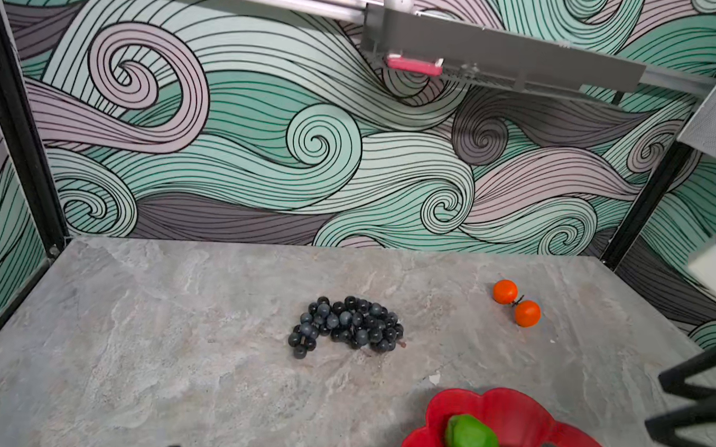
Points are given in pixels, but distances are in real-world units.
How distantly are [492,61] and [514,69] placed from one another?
0.035m

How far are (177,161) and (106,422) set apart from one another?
39.5 centimetres

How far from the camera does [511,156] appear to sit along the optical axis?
0.740 metres

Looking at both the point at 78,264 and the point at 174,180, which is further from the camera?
the point at 174,180

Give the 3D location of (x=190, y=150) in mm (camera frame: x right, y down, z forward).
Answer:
(-284, -113, 618)

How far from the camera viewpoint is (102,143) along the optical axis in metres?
0.588

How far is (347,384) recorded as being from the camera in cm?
45.3

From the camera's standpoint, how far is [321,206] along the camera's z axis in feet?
2.337

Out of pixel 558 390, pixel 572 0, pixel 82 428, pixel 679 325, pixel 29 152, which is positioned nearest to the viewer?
pixel 82 428

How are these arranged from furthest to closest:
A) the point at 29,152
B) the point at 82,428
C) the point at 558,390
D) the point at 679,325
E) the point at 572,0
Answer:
the point at 679,325 → the point at 572,0 → the point at 29,152 → the point at 558,390 → the point at 82,428

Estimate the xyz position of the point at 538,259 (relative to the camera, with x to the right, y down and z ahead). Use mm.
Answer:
(418, 81, 816)

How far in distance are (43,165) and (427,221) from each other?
68.1 centimetres

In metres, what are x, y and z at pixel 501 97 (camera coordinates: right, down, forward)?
(0.266, -0.215, 0.679)

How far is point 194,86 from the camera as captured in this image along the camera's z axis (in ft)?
1.895

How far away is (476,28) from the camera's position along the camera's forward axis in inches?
17.96

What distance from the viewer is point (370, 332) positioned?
0.481 meters

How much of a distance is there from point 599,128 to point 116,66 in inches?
34.34

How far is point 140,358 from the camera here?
0.436 metres

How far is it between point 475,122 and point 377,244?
30.0cm

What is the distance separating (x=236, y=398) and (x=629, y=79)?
673 millimetres

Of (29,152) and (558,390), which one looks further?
(29,152)

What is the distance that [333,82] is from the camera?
615mm

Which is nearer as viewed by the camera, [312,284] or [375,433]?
[375,433]
